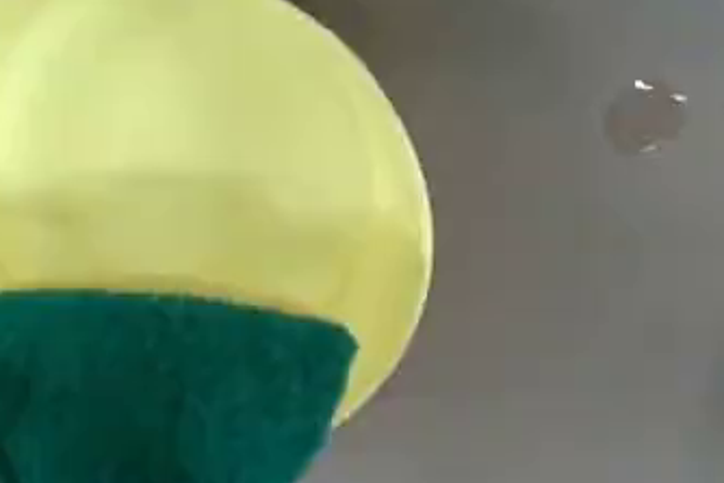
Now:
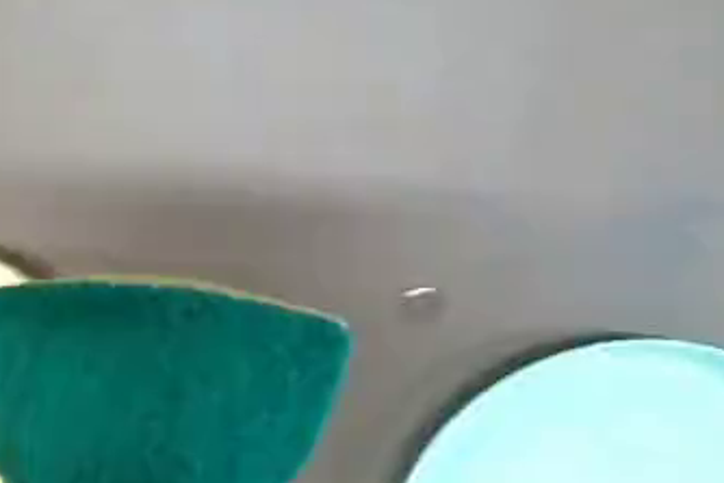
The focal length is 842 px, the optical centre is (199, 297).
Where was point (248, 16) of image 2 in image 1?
out of view
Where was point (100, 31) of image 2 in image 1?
out of view
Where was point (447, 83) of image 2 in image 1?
out of view
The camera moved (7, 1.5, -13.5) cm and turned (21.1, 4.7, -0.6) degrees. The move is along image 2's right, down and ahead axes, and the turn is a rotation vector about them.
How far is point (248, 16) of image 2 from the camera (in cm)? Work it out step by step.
Match in image 1: out of view, so can't triangulate
Depth by eye: about 30.8 cm
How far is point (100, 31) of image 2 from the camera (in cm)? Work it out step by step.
Match in image 1: out of view, so can't triangulate
Depth by eye: about 31.2 cm
